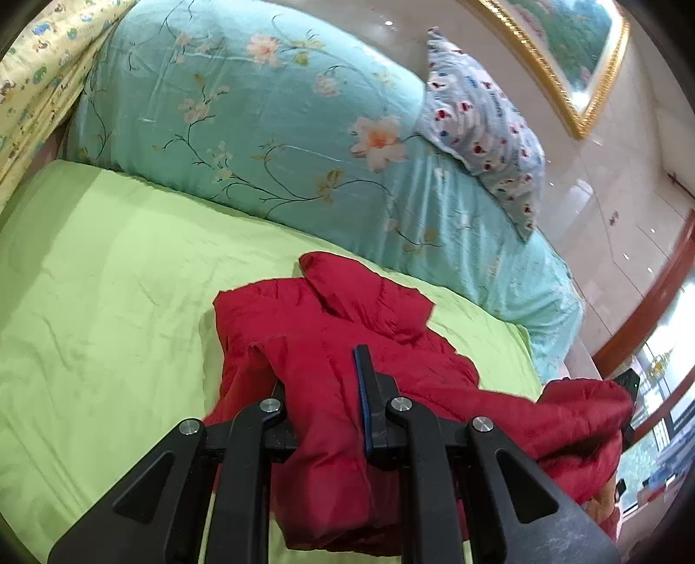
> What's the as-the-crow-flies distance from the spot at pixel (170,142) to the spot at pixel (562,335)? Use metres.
1.337
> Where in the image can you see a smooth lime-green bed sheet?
(109,278)
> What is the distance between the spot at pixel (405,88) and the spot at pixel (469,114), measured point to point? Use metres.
0.132
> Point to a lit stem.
not found
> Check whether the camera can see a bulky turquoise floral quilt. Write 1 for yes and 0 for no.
1
